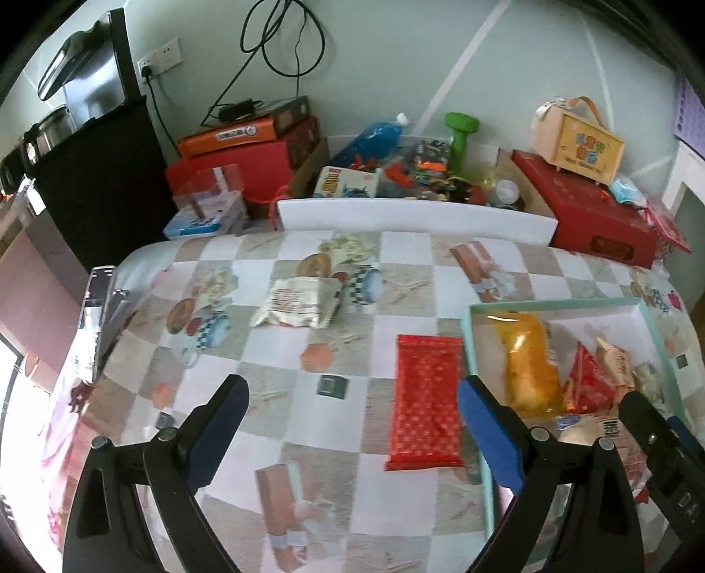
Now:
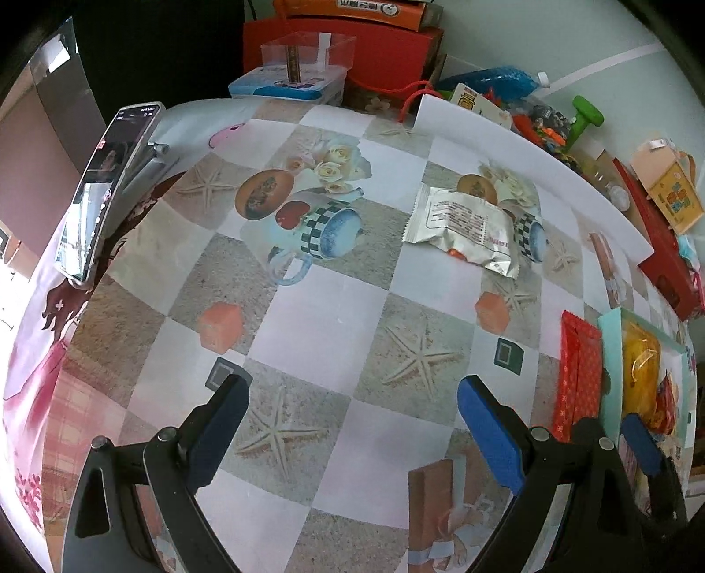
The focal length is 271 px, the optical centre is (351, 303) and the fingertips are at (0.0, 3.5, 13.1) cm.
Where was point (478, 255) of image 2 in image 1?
[295, 321]
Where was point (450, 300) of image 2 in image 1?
[280, 357]
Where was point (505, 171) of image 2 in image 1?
[348, 236]
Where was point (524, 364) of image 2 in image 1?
[349, 390]
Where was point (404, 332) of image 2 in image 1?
[249, 383]
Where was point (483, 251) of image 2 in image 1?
[297, 317]
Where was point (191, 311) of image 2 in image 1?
[148, 390]
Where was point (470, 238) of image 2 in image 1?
[286, 311]
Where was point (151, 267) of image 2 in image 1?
[126, 369]
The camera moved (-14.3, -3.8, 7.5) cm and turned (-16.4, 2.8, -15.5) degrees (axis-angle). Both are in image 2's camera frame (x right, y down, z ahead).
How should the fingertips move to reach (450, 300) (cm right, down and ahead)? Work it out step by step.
In image 1: (280, 357)
Lens distortion: small
With the camera's turn undone = (280, 357) rotated by (16.4, -2.8, 15.5) degrees = (265, 257)
Disparity in x = 265 - 450 = -185 px
Pixels from centre = 265 - 351 = -86 px
Depth = (focal length × move right - pixels from centre × move ahead) / disparity = (271 × (-14.3) - (-86) × 7.5) / (-185) = (-3875.3 - (-645)) / (-185) = -3230.3 / (-185) = 17.5 cm
Right of the camera ≈ 6.7 cm
Down from the camera ≈ -0.2 cm
Offset = (right, down, depth) - fingertips = (6.7, -0.2, 17.5) - (0.0, 3.5, 13.1) = (6.7, -3.7, 4.4) cm
Between the fingers? no
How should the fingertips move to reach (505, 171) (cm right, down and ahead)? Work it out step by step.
In image 1: (348, 236)
Lens distortion: too large to triangulate
Depth by eye ≈ 22.2 cm
Right of the camera ≈ 15.9 cm
Down from the camera ≈ -13.6 cm
Offset = (right, down, depth) - fingertips = (15.9, -13.6, 22.2) - (0.0, 3.5, 13.1) = (15.9, -17.1, 9.1) cm
Between the fingers? no
